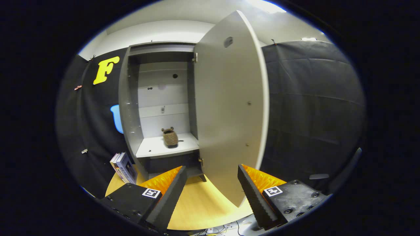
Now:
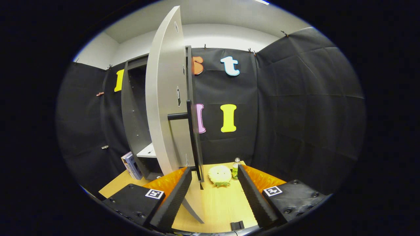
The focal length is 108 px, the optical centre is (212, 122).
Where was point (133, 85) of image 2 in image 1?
[130, 74]
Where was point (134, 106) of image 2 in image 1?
[129, 98]
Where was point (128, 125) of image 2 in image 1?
[125, 119]
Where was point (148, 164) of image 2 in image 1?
[146, 165]
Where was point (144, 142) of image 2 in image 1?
[138, 140]
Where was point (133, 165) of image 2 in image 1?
[125, 169]
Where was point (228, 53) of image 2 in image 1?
hidden
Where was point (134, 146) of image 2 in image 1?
[132, 145]
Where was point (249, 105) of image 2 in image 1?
hidden
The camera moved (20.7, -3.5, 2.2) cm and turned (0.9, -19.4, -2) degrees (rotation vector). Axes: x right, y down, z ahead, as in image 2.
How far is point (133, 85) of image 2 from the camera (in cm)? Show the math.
Same point in image 1: (130, 74)
Lens distortion: too large to triangulate
Depth ≈ 49.3 cm
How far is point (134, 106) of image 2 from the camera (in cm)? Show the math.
Same point in image 1: (129, 98)
Lens distortion: too large to triangulate
Depth ≈ 51.4 cm
